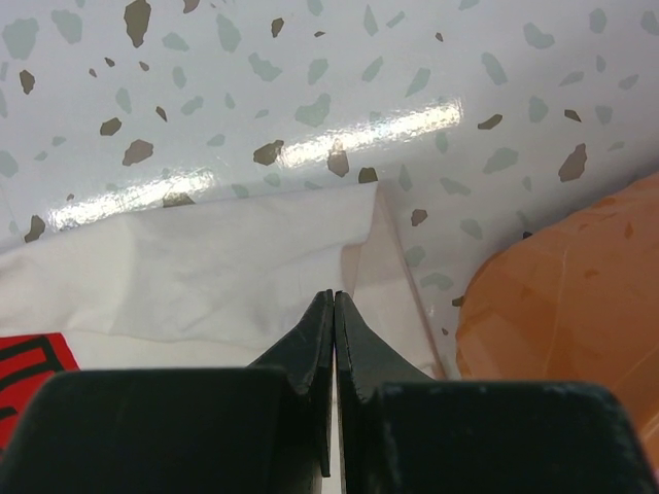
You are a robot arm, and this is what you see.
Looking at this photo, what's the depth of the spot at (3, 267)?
23.6cm
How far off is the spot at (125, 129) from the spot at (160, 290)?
9.6cm
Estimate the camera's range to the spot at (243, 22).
21.8cm
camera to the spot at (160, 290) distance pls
24.4cm
